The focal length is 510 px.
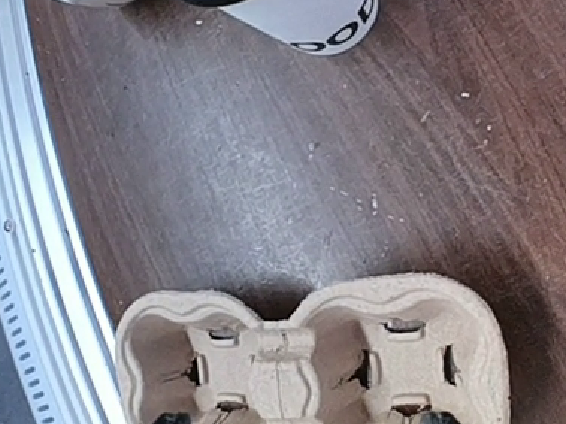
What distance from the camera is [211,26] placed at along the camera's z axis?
12.48 inches

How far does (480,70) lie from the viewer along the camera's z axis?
0.807 ft

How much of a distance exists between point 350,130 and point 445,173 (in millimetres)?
58

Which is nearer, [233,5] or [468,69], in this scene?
[233,5]

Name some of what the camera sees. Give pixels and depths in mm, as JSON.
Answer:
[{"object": "brown pulp two-well carrier", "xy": [311, 391], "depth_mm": 235}]

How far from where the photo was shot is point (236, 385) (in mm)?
297

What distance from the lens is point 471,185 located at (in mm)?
247

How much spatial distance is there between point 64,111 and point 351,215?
246 millimetres

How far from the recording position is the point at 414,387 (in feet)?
0.827

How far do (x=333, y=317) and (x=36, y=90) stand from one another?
316 millimetres

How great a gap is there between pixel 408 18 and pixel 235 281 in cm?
18.3

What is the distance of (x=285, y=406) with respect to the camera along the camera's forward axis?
0.237 meters

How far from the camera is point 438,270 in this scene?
0.829 feet

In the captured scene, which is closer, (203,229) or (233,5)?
(233,5)

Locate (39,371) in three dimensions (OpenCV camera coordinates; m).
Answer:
(-0.198, 0.133, 0.370)

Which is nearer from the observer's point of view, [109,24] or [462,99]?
[462,99]

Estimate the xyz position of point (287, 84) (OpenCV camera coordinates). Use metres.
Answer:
(0.003, -0.075, 0.292)

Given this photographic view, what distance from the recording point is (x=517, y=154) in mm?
237
